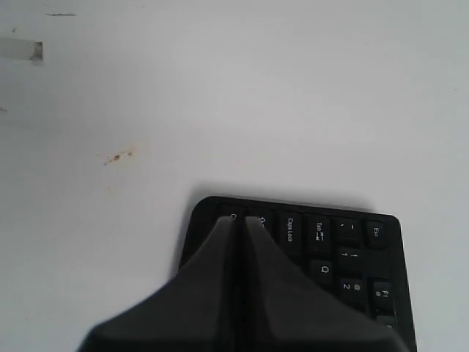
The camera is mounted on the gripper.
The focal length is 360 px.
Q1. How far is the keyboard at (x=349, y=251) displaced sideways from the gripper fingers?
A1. 0.072 metres right

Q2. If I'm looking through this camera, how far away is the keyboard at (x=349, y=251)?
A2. approx. 0.229 metres

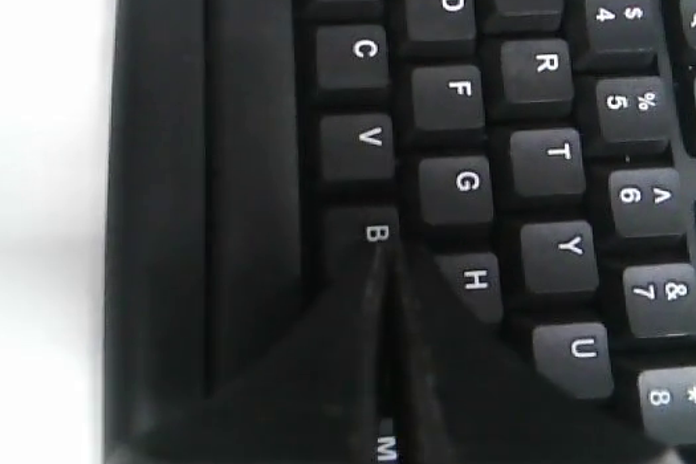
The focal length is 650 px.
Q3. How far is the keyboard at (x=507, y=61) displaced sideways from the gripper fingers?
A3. 0.025 metres right

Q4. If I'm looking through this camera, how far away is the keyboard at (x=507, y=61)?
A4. approx. 0.135 metres

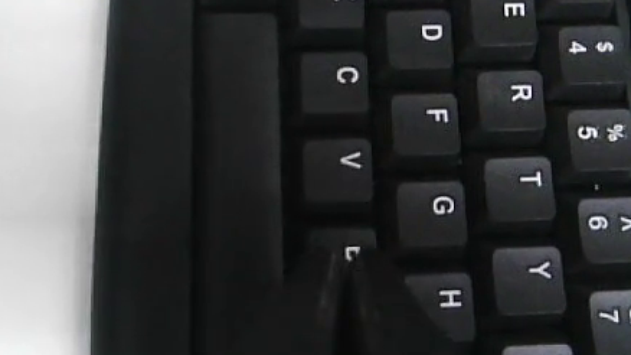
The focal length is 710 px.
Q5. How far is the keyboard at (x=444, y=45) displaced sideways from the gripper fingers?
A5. 0.023 metres right

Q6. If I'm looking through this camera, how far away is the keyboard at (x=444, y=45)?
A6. approx. 0.155 metres

